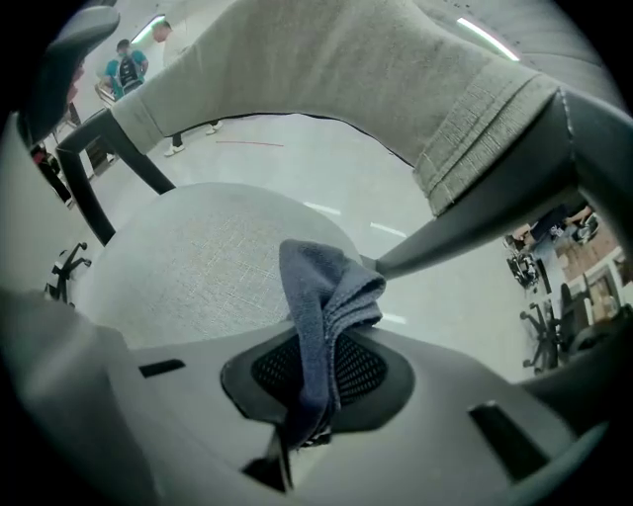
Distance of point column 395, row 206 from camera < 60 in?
Yes.
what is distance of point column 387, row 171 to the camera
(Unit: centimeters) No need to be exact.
~120 cm.
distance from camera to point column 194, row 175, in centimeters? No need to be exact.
~99 cm.
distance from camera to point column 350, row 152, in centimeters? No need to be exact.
~132 cm.
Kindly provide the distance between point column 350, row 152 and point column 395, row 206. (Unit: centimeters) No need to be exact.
~80 cm.
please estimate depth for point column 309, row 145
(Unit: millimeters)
~1333 mm.
